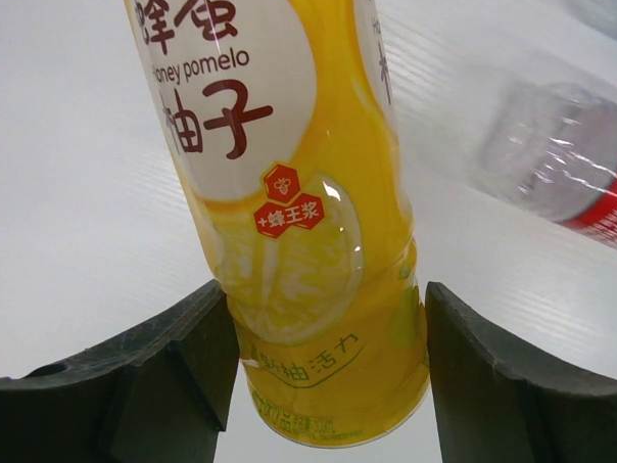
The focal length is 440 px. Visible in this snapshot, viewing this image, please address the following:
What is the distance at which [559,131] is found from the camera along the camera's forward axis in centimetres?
18.5

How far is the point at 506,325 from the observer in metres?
0.279

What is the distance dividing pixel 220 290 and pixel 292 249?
3.7 cm

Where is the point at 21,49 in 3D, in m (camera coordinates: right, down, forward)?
(-0.144, -0.092, 0.237)

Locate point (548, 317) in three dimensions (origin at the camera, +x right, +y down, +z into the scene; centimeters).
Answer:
(15.7, 5.6, 27.6)

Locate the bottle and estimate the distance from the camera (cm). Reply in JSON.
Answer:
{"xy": [318, 245], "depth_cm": 10.0}

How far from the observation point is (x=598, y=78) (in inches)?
8.92

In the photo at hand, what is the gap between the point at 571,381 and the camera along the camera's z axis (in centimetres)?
6.3

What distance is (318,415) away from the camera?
0.118m

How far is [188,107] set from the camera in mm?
92

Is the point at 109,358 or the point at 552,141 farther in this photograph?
the point at 552,141

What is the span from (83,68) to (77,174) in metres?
0.057

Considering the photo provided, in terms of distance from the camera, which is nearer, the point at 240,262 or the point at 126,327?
the point at 240,262

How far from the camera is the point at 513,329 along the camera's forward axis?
28.0 cm

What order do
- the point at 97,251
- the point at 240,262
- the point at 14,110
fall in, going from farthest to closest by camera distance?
the point at 97,251 > the point at 14,110 > the point at 240,262

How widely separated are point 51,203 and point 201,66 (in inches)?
8.53

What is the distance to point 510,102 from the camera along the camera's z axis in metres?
0.233

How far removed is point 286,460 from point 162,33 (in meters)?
0.313
